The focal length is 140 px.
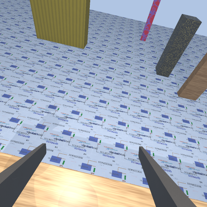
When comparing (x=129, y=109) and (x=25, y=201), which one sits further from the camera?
(x=129, y=109)

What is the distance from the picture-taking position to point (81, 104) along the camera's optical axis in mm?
1359

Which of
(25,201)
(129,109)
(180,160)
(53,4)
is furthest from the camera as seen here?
(53,4)

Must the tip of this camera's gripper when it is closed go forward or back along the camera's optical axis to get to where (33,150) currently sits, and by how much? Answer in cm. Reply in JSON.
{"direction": "back", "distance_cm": 1.8}

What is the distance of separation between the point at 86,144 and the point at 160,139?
2.171 ft

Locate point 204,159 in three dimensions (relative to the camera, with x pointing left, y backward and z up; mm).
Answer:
(-852, -1148, -477)

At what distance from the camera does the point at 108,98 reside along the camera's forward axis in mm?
1471

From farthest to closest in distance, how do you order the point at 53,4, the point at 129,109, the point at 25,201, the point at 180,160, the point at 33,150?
the point at 53,4 → the point at 129,109 → the point at 180,160 → the point at 25,201 → the point at 33,150

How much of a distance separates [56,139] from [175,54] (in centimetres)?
170.1

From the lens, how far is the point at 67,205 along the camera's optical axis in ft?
0.853

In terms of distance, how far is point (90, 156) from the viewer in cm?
102.1

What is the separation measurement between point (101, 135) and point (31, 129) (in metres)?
0.566

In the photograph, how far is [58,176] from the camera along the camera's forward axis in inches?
11.46

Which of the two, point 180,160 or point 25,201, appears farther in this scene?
point 180,160

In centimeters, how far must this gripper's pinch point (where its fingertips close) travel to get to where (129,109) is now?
131.1

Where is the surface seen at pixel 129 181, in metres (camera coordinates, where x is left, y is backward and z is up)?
(-0.181, -0.943, -0.543)

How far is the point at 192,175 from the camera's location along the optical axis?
104.2 centimetres

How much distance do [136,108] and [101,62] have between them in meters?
0.902

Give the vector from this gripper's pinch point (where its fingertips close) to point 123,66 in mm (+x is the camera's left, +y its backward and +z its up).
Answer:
(-298, -1841, 580)

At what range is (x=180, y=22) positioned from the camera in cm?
156.1

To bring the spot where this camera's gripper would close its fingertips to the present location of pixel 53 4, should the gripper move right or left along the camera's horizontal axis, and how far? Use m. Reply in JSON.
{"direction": "left", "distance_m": 0.654}

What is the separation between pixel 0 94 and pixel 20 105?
0.238 m

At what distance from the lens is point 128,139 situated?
1167 millimetres

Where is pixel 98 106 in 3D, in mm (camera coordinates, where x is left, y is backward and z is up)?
(47, -1375, -28)

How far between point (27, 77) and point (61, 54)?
2.074 ft

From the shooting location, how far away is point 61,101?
1.339 meters
